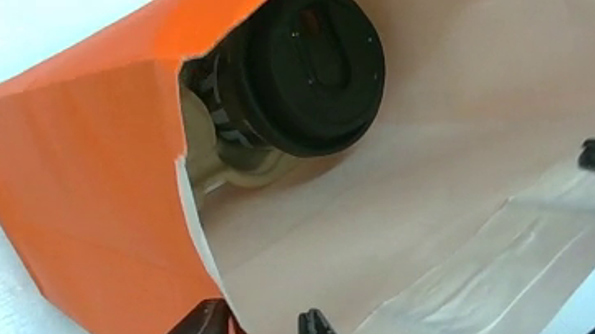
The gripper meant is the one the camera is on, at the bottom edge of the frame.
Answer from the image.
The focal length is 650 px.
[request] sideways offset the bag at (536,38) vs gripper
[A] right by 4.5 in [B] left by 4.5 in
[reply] A
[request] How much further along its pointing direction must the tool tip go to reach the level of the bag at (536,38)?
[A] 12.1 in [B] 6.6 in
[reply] B
